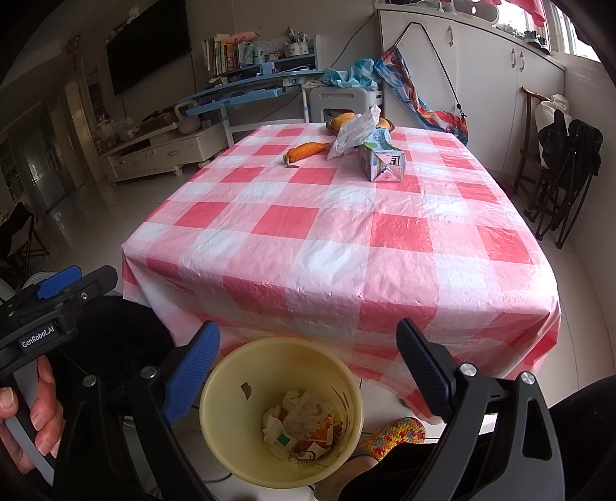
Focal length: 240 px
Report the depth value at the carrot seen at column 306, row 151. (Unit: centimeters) I'd say 34.4 centimeters.
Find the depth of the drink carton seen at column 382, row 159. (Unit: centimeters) Depth: 25.4 centimeters.
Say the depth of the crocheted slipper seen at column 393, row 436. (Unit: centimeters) Roughly 32.4 centimeters from the viewpoint.
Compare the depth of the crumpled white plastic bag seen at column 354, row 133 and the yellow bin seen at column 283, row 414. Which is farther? The yellow bin, by depth.
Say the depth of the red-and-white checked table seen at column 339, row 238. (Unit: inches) The depth is 8.0 inches.
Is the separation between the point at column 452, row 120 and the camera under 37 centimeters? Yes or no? no
